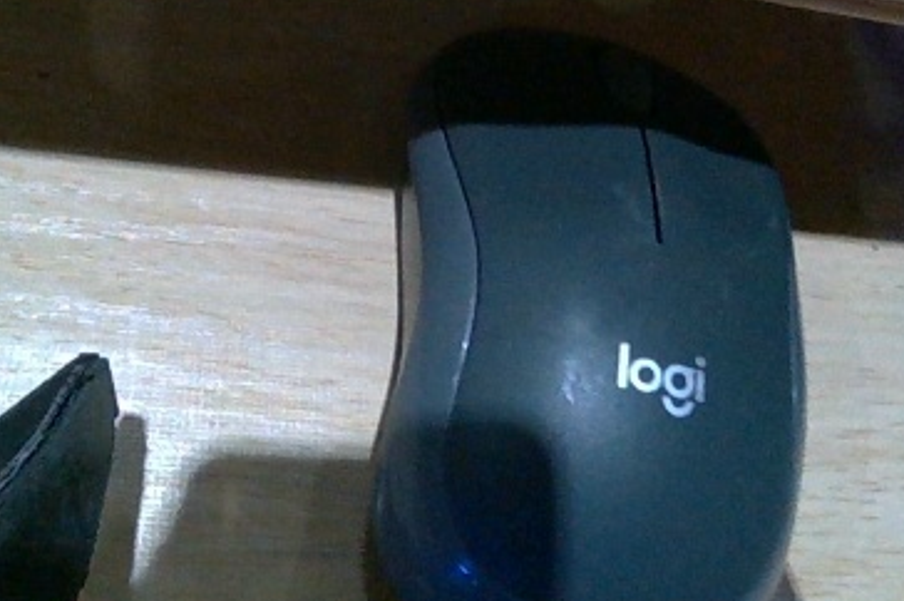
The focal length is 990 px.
Distance from the fingertips to the mouse: 1.8 centimetres.
